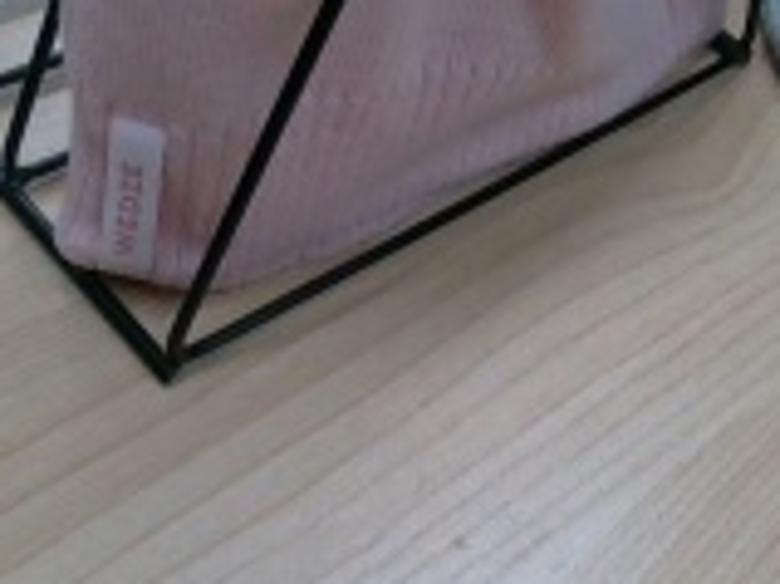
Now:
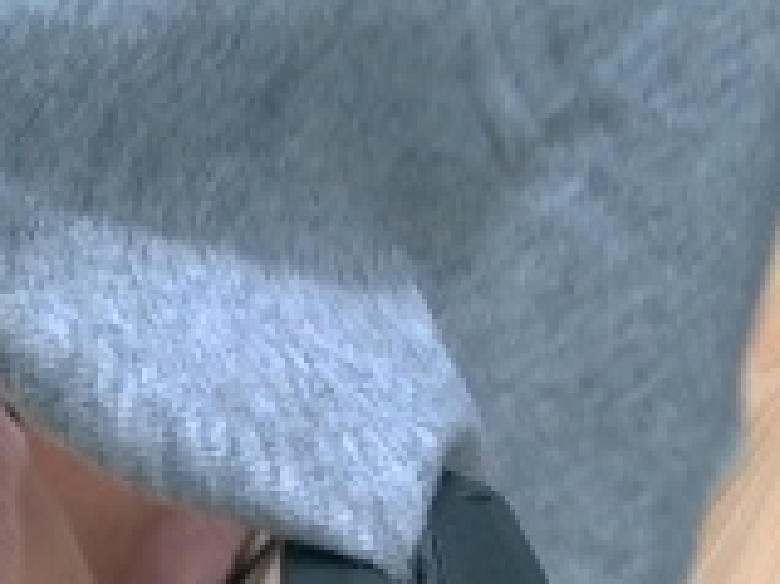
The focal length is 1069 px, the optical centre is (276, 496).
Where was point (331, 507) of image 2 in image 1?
out of view
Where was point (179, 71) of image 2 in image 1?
out of view
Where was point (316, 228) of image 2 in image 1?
out of view
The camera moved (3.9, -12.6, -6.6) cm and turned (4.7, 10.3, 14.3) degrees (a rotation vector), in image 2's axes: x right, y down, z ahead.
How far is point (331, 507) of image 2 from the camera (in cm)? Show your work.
Same point in image 1: out of view, so can't triangulate
Depth by eye ≈ 9.7 cm
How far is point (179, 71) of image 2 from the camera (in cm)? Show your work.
Same point in image 1: out of view, so can't triangulate
Depth by eye ≈ 9.6 cm
